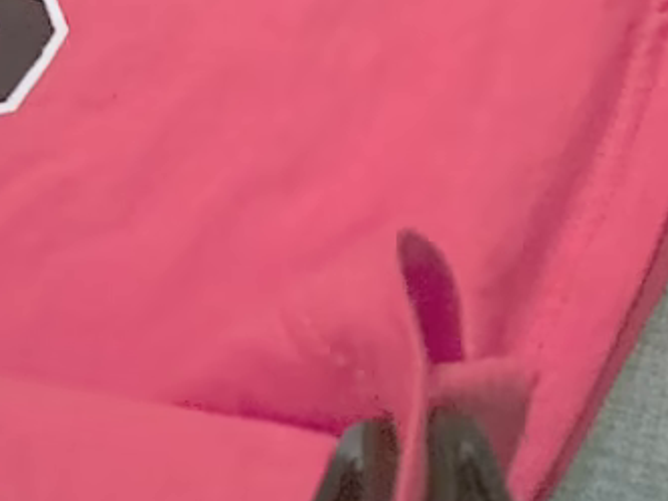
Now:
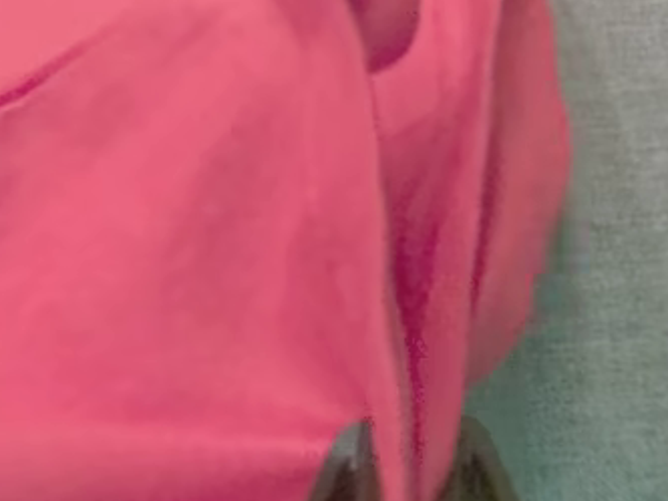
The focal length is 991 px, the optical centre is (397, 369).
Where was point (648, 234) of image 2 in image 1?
out of view
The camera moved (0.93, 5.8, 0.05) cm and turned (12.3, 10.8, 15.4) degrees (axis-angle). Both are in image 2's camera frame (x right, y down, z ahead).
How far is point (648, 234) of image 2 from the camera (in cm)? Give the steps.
In image 1: out of view, so can't triangulate
Estimated depth ≈ 16.4 cm
